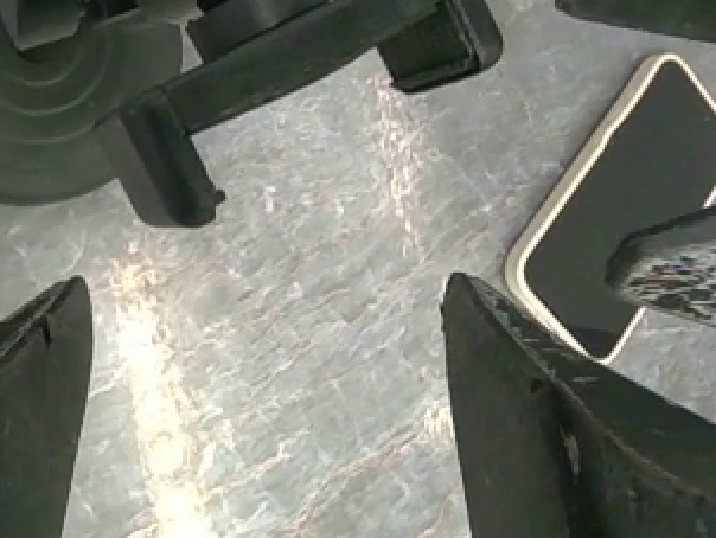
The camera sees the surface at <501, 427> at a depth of 117 millimeters.
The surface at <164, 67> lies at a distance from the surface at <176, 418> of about 133 millimeters.
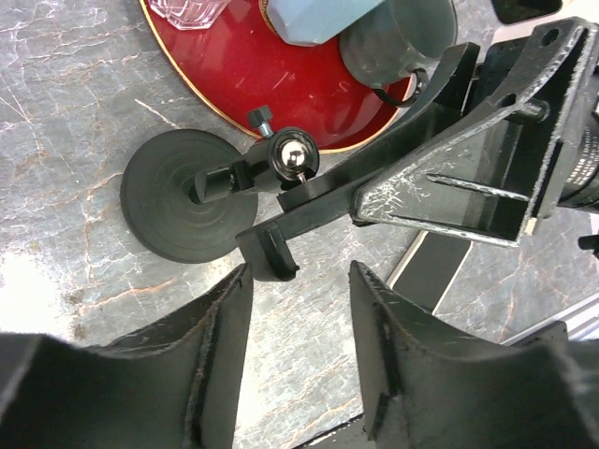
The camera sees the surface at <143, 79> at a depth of 296 millimeters.
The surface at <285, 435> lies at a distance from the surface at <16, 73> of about 369 millimeters.
